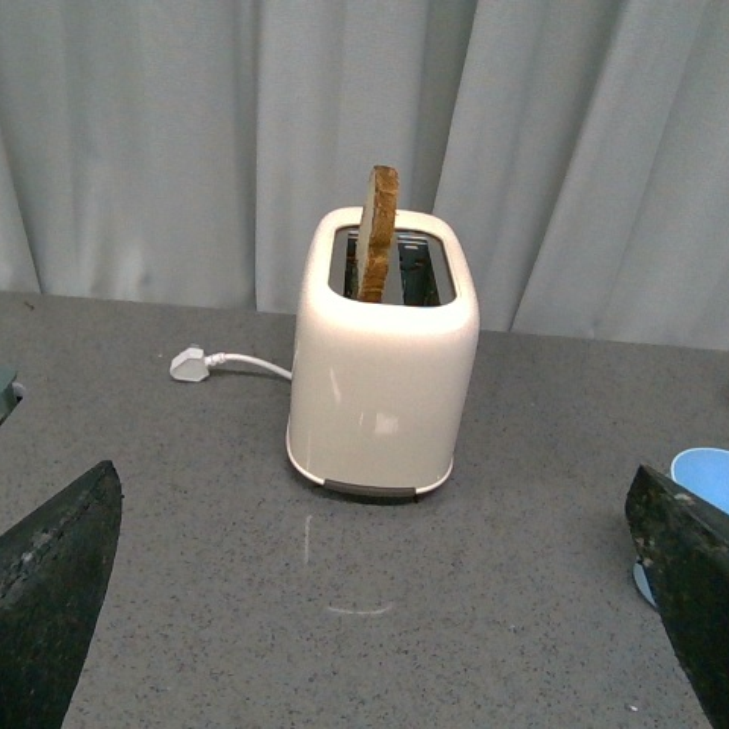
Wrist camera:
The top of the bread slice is 23.8 cm above the table.
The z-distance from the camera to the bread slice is 39.5 cm.
